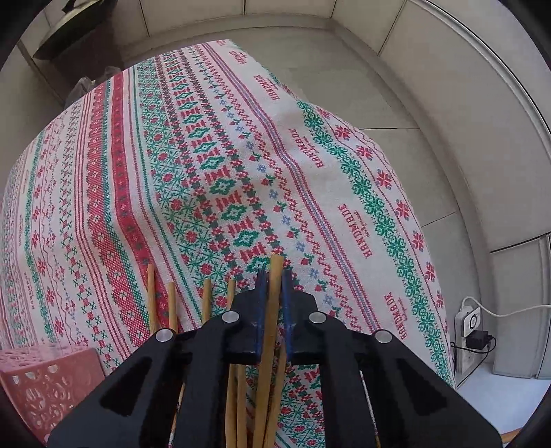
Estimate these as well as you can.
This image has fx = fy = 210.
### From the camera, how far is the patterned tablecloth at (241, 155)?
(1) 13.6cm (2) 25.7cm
1

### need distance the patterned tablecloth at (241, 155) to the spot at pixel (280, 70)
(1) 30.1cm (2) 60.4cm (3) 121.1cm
2

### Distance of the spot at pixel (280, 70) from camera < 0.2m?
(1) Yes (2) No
2

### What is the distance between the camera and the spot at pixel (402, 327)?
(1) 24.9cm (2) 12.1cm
2

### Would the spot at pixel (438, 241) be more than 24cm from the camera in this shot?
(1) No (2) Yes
2

